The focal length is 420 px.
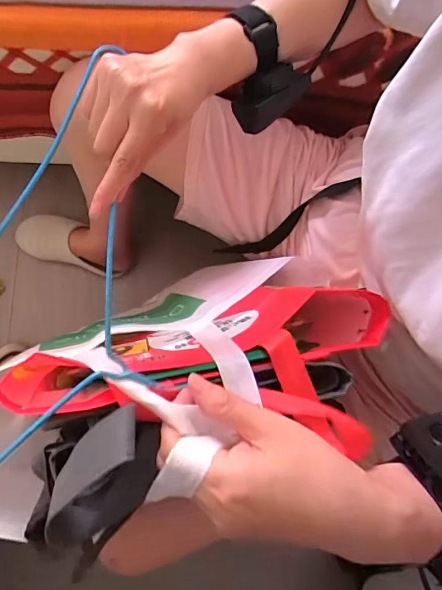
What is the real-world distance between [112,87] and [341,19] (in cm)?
21.6

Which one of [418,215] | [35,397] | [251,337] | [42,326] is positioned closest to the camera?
[418,215]

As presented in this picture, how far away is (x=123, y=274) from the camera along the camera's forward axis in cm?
82.9

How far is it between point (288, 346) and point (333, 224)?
0.17 meters

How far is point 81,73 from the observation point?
451 mm

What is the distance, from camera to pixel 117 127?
275mm

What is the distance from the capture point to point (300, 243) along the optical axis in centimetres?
50.5

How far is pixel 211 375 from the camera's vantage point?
0.34 metres

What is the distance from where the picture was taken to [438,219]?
0.965 feet

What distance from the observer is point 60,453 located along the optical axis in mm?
312

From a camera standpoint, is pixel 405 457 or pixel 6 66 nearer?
pixel 405 457

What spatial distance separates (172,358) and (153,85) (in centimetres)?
22.4

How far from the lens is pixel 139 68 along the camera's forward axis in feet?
0.90

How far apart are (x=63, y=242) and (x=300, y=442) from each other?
64.8cm

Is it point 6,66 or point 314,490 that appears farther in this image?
point 6,66

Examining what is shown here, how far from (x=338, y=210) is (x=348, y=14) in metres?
0.18

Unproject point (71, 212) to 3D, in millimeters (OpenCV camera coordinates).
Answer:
(-308, -172, 809)

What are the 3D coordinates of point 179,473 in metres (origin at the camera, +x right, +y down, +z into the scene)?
(-0.027, 0.100, 0.264)

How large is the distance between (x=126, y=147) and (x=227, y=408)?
182 millimetres

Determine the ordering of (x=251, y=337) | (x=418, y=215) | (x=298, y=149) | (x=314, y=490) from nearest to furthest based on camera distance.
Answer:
(x=314, y=490) < (x=418, y=215) < (x=251, y=337) < (x=298, y=149)

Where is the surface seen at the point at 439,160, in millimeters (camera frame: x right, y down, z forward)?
(131, -86, 275)

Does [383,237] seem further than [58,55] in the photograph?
No

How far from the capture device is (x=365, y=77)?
49.4 centimetres
